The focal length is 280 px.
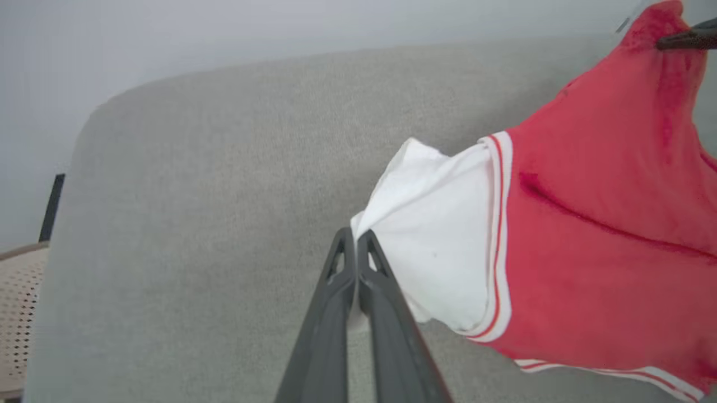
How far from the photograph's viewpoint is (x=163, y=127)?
0.31 meters

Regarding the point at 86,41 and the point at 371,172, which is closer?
the point at 371,172

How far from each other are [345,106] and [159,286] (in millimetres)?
253

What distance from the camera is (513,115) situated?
31.8 cm

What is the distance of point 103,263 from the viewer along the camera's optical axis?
235 mm

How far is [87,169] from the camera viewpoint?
28.7cm

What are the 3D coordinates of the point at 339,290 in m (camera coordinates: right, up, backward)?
(-0.005, -0.026, -0.073)

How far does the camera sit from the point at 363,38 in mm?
477

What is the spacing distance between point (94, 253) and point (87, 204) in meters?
0.06

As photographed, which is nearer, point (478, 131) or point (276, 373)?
point (276, 373)

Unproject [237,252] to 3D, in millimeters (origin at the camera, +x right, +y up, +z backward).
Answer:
(-103, -51, -237)

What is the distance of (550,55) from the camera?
1.240 feet

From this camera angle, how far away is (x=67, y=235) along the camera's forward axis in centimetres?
25.0

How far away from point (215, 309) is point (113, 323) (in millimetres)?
84

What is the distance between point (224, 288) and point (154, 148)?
0.18 metres

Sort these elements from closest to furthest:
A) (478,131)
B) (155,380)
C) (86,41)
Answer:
(155,380)
(478,131)
(86,41)

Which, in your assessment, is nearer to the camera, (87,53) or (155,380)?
(155,380)

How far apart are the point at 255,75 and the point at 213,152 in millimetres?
125

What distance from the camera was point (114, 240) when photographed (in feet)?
0.80

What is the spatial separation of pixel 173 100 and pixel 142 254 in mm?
195

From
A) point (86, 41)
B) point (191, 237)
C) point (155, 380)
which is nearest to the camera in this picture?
point (155, 380)

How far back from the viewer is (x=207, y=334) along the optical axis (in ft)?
0.69

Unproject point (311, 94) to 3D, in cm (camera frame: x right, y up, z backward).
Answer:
(-5.4, 11.9, -32.9)
